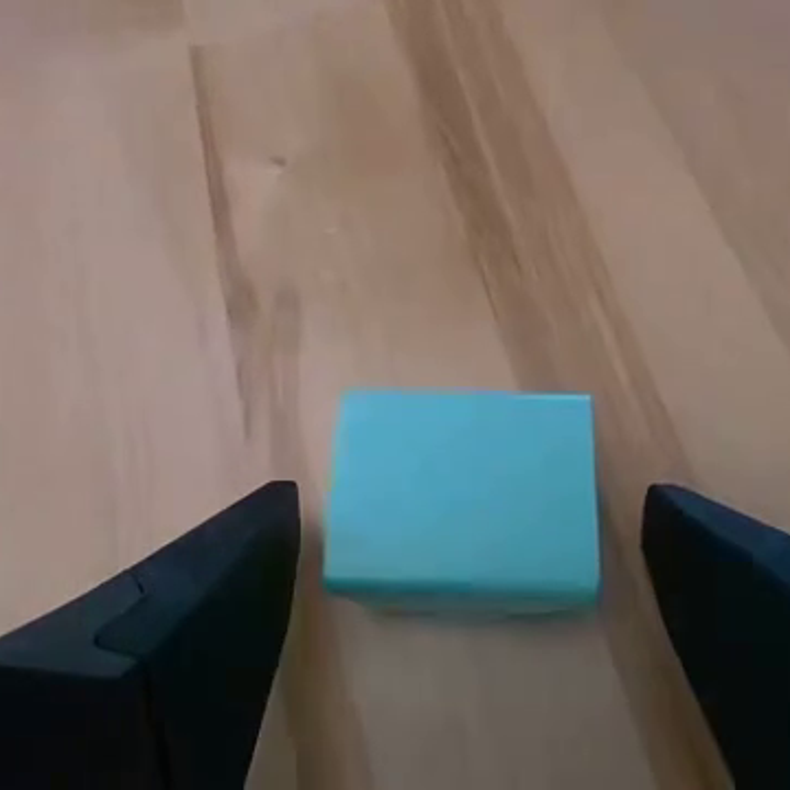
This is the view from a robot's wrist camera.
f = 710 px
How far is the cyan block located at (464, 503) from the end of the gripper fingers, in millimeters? 15mm.
